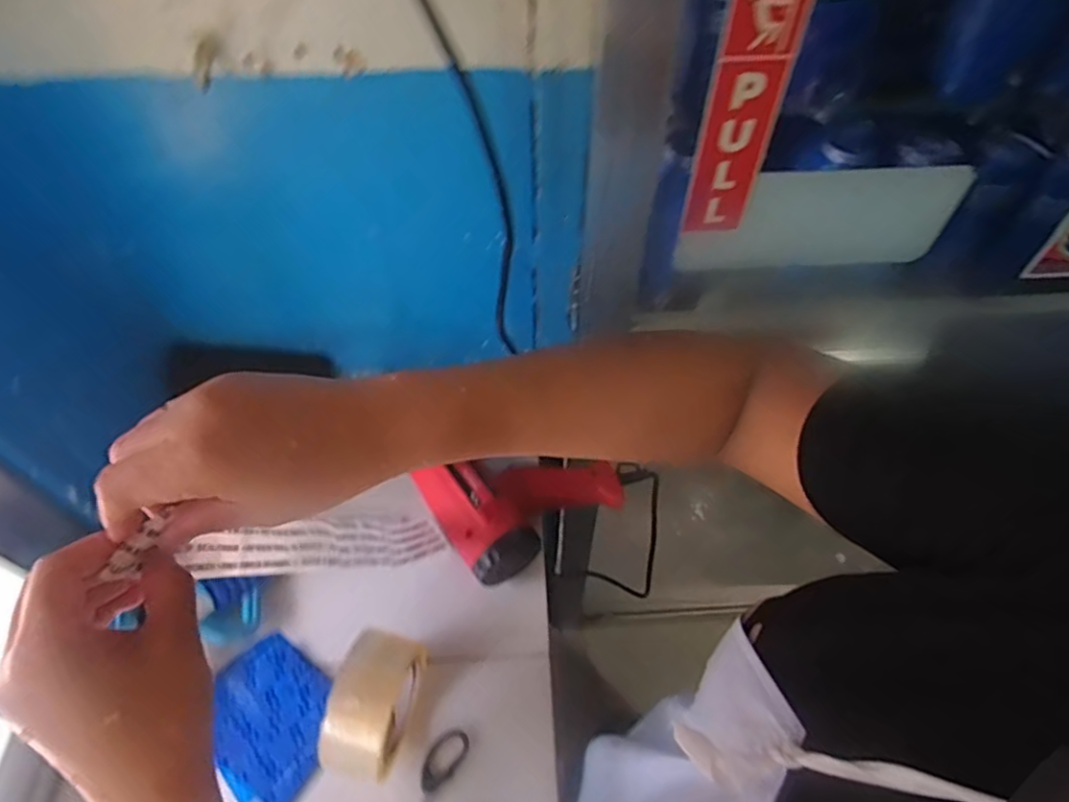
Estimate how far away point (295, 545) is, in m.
0.460
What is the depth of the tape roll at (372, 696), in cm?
52.3
